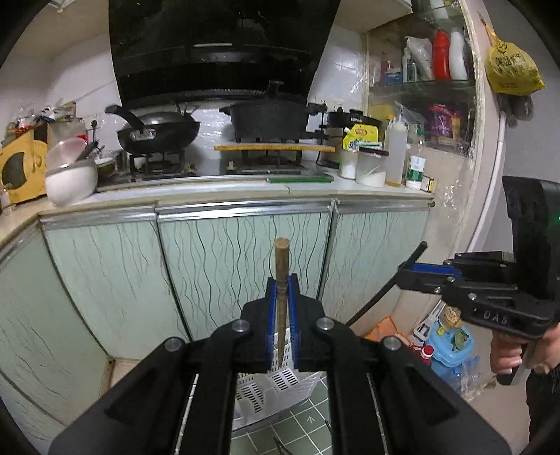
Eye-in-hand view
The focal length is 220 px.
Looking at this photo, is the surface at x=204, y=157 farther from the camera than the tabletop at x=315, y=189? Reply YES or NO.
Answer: YES.
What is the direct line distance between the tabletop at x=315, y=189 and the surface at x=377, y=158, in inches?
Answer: About 10.5 inches.
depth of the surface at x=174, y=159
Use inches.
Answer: About 29.1 inches.
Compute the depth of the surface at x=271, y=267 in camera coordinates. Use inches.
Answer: About 23.4 inches.
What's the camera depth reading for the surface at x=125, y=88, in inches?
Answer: About 23.8 inches.
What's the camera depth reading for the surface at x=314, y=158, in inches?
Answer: About 40.5 inches.
